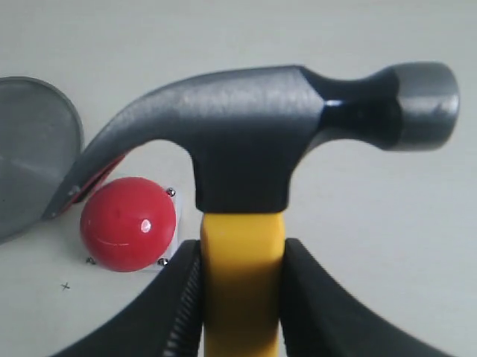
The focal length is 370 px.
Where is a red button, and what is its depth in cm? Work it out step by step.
Pixel: (127, 223)
Edge pixels: (80, 224), (177, 224)
Span in pixels = 177 − 80 = 97 px
True span ≈ 9.3 cm
Distance from the camera = focal length × true span ÷ span in pixels = 370 × 9.3 ÷ 97 = 35.5 cm
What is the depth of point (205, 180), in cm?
9.8
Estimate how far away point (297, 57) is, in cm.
45.4
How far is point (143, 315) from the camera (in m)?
0.075
